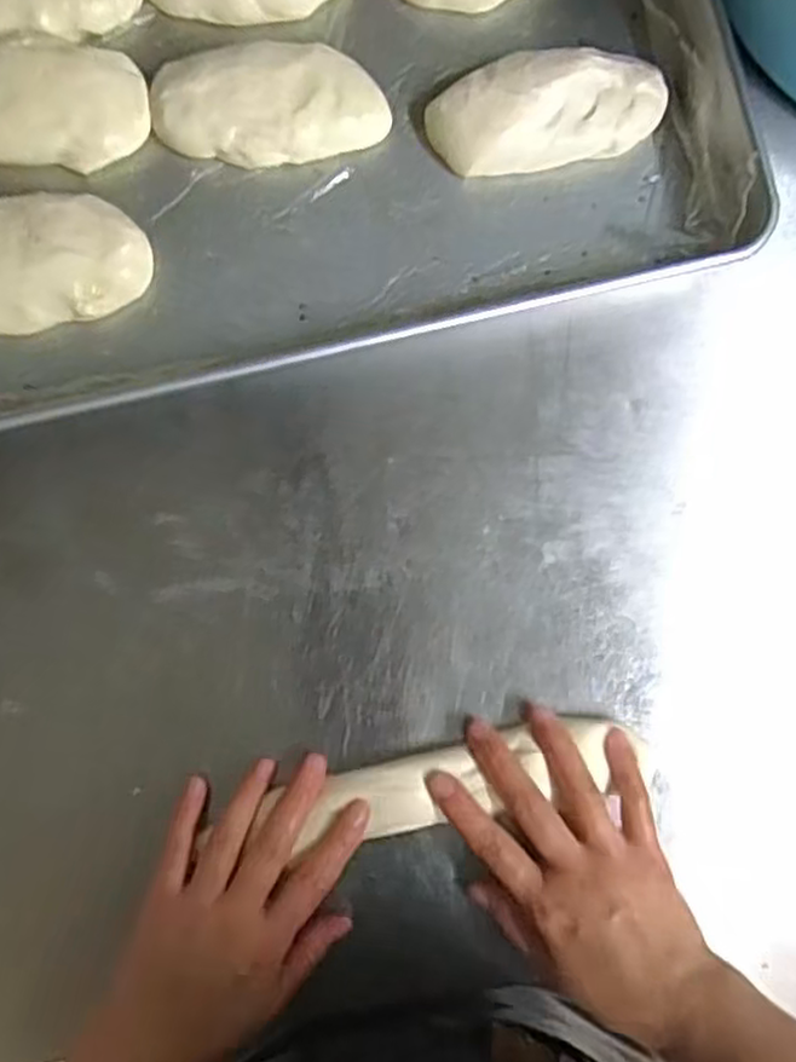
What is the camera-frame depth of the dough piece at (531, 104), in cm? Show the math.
Edge pixels: (424, 131), (666, 85)
True span across the line of sight ~ 14.3 cm
Apparent span = sqrt((666 - 424)**2 + (131 - 85)**2) = 246 px
Focal length ~ 830 px
Depth = focal length * true span / apparent span = 830 * 14.3 / 246 = 48.2 cm
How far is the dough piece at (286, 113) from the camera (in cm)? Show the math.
Edge pixels: (151, 116), (385, 95)
True span across the line of sight ~ 13.4 cm
Apparent span = sqrt((385 - 151)**2 + (116 - 95)**2) = 235 px
Depth = focal length * true span / apparent span = 830 * 13.4 / 235 = 47.3 cm
